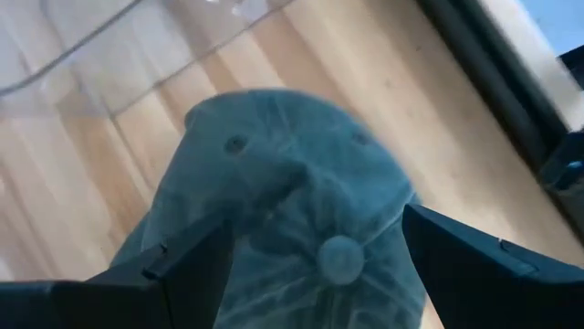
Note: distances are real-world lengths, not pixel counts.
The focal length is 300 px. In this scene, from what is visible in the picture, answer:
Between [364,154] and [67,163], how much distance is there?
0.258 metres

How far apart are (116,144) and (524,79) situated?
0.287 meters

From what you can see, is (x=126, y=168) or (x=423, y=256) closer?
(x=423, y=256)

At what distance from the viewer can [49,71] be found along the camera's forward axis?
0.827ft

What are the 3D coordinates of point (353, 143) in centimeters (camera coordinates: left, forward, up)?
(-2.5, 13.3, 1.0)

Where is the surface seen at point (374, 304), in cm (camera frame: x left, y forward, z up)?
(-2.9, 11.2, -5.3)

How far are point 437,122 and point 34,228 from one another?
34.5cm

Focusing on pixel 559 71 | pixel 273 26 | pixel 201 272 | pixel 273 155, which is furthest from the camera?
pixel 273 26

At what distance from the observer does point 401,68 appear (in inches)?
7.40

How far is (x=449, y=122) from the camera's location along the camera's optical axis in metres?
0.184

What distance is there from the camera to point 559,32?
0.566 feet

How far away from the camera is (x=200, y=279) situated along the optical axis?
0.241 feet

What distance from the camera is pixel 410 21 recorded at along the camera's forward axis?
0.606 feet

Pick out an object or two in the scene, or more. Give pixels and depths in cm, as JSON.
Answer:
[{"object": "top button", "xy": [339, 258], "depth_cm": 11.2}]

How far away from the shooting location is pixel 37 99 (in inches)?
10.09

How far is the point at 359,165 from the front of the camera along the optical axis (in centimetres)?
12.8

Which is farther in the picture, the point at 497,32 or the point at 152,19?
the point at 152,19

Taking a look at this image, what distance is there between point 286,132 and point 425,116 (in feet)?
0.339
